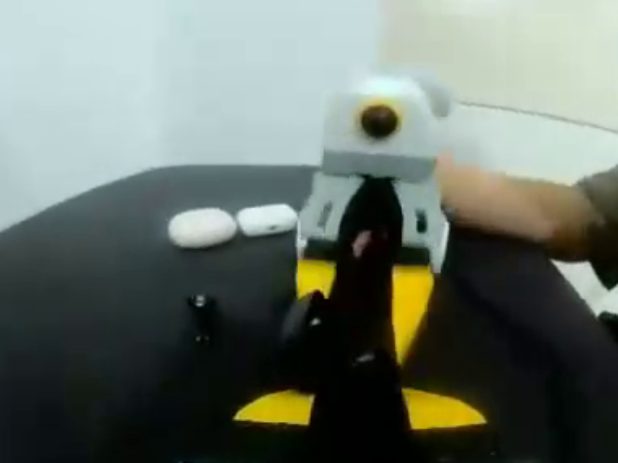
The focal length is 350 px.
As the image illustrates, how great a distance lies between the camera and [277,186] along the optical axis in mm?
526

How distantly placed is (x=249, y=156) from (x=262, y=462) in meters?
0.726

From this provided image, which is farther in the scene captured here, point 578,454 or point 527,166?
point 527,166

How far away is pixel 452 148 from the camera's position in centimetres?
63.3

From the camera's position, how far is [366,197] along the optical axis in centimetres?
23.1

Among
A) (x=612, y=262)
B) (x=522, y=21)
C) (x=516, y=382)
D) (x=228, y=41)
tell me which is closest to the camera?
(x=516, y=382)

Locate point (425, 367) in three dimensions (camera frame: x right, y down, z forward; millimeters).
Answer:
(55, 67, 151)

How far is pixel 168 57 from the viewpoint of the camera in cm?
70.1

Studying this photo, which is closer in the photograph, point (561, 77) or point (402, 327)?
point (402, 327)

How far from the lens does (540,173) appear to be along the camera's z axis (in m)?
0.592

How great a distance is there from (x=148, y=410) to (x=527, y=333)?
0.204 m

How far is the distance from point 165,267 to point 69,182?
43.1cm

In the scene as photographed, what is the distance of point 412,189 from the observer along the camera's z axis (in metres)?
0.221

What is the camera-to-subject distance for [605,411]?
0.318 ft

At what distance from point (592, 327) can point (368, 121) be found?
0.655ft

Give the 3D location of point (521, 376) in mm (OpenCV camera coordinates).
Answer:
(101, 72, 134)

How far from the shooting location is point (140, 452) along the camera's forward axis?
10.5 centimetres

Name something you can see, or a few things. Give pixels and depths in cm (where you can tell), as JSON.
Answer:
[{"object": "small dark charging case", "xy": [317, 332]}, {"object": "black round table", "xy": [41, 367]}, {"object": "small black earphone", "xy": [202, 314], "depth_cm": 19.2}]
